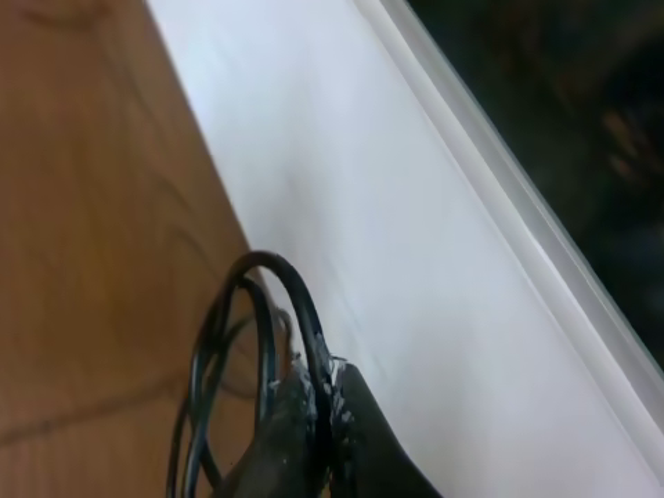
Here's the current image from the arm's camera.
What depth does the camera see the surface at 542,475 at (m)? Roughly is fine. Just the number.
0.39

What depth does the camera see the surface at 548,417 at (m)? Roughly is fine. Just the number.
0.38

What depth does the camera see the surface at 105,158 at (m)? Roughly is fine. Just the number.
0.62

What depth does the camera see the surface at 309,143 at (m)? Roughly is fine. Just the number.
0.55

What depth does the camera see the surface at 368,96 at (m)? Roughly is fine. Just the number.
0.47

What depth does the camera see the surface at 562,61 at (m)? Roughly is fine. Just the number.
1.90

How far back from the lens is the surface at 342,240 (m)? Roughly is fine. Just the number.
0.53

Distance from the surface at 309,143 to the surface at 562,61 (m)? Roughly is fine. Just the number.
1.80

